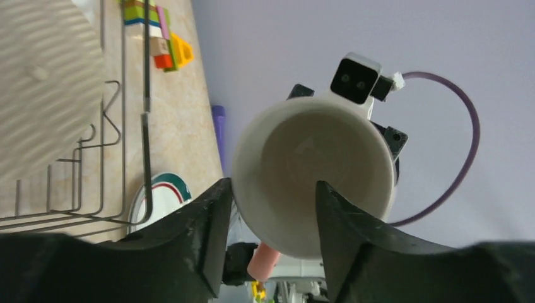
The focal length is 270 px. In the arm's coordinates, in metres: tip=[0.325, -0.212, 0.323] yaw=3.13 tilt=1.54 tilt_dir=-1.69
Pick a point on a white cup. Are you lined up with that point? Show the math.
White cup: pixel (296, 151)
Going straight down, the gripper lands at: (272, 186)
Gap right in the picture: about 0.010 m
Gap up in the picture: about 0.026 m
Picture right, in the arm's axes = (cos(yaw), sin(yaw)) = (cos(3.13), sin(3.13)) = (-1.000, 0.012)
Picture up, in the arm's axes = (-sin(yaw), cos(yaw)) = (-0.012, -1.000)
Move = gap right * picture right + gap up * picture up = 0.010 * (-1.000, 0.012) + 0.026 * (-0.012, -1.000) = (-0.010, -0.026) m
New position = tip + move = (0.325, -0.212) + (-0.010, -0.026) = (0.315, -0.238) m
Distance to move = sqrt((-0.010)^2 + (-0.026)^2) = 0.028 m
Lined up (within 0.02 m)? 0.028 >= 0.02, so no
